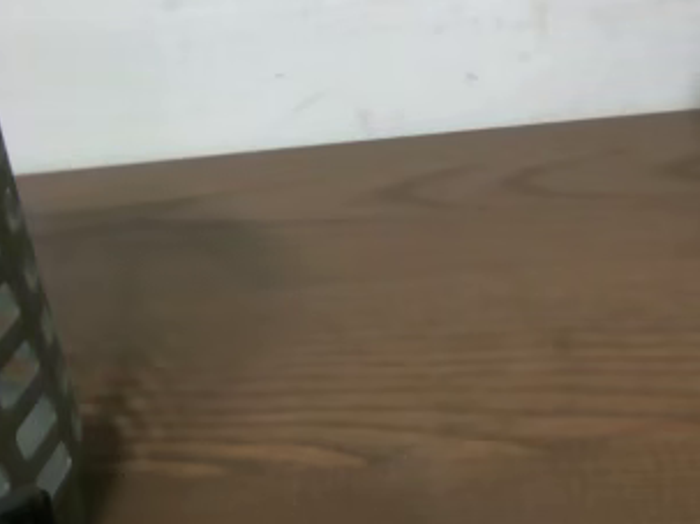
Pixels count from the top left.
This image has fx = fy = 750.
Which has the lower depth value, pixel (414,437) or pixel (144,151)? pixel (414,437)
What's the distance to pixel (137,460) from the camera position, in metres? roughly 0.35 m
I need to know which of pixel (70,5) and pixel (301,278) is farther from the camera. pixel (70,5)
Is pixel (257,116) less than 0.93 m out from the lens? yes
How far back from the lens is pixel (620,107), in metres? roughly 0.59 m
